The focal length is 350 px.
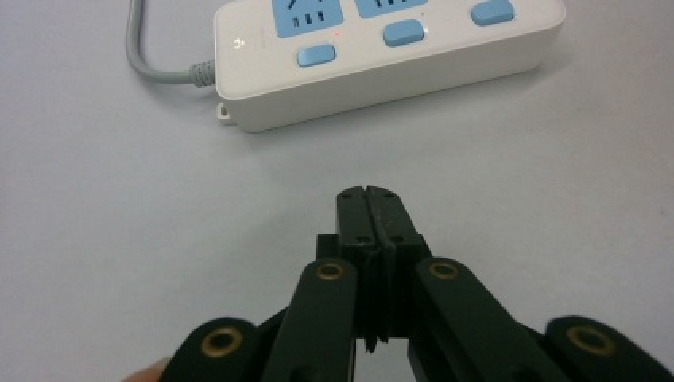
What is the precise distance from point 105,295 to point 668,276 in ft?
0.776

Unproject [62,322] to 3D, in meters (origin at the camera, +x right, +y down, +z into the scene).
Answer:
(-0.124, 0.060, 0.155)

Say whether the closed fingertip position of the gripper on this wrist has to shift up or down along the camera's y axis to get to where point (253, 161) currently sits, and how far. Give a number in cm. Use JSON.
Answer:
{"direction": "up", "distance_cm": 2.2}

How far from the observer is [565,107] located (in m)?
0.168

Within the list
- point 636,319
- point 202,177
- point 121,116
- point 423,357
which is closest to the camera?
point 423,357

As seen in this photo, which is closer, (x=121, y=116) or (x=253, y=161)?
(x=253, y=161)

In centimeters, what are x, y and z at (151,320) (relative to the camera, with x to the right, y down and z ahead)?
(-8.1, 5.7, 15.0)

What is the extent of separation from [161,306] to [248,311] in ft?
0.134

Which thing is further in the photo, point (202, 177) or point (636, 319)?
point (202, 177)

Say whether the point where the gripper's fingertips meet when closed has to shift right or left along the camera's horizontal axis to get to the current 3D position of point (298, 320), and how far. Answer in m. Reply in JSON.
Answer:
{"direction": "left", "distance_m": 0.017}

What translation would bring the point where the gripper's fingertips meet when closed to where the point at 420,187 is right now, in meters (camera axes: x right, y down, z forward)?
(0.029, -0.008, 0.047)

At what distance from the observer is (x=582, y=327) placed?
58 mm

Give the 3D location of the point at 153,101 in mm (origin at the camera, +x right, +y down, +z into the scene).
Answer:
(-108, -53, 203)

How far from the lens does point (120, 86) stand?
21.2 centimetres

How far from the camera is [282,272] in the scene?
0.152 metres

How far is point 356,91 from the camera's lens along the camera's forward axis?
166 mm

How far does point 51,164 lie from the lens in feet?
0.635

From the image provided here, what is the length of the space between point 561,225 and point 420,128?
0.076 meters

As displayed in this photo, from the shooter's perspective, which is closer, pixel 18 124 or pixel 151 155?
pixel 151 155

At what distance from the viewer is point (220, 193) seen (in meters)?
0.172

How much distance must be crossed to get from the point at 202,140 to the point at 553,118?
0.180m

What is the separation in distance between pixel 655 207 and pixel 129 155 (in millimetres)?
254

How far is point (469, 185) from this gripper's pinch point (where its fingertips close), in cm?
6.8

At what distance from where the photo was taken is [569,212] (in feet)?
0.481

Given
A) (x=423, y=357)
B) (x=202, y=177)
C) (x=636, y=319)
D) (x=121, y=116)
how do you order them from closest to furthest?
(x=423, y=357) → (x=636, y=319) → (x=202, y=177) → (x=121, y=116)

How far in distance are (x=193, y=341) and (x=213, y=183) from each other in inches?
5.04

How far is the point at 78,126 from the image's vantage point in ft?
0.667
